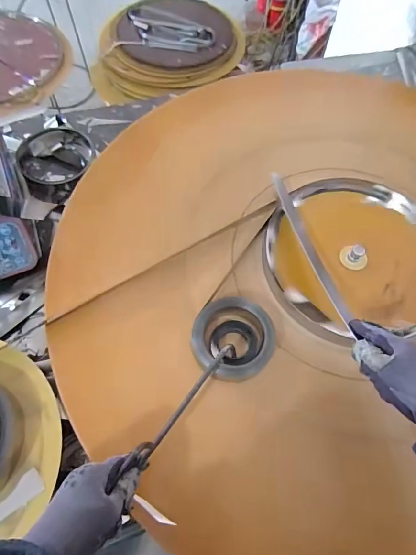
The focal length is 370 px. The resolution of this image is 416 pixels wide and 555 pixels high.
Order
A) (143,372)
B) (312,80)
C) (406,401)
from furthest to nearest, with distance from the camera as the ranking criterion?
(312,80) → (143,372) → (406,401)

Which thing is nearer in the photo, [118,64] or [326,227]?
[326,227]

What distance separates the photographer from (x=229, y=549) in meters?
0.416

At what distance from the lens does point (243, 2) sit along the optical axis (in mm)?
2113

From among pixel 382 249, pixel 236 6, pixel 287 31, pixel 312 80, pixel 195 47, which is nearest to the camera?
pixel 382 249

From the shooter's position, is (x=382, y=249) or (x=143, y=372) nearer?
(x=143, y=372)

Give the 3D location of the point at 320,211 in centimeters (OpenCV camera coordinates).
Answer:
(18.9, -11.0, 62.5)

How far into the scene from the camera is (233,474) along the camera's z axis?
17.89 inches

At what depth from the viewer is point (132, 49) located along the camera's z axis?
1655 millimetres

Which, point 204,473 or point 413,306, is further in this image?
point 413,306

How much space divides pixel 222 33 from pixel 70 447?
1.757 metres

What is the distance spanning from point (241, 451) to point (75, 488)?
8.15 inches

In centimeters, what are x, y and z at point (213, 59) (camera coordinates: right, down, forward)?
(2.9, -93.5, 166.2)

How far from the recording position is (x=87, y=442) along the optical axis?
461 mm

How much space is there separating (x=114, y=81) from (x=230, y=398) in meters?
1.647

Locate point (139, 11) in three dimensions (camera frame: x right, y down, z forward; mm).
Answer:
(-296, -1156, 1709)

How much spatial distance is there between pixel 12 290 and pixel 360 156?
76.6 cm

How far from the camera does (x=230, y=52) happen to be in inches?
66.74

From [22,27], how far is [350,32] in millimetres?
1135

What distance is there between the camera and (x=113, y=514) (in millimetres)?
350

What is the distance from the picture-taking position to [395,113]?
0.799 metres

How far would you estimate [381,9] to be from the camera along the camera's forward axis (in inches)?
43.67

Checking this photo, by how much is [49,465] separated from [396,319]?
510 mm
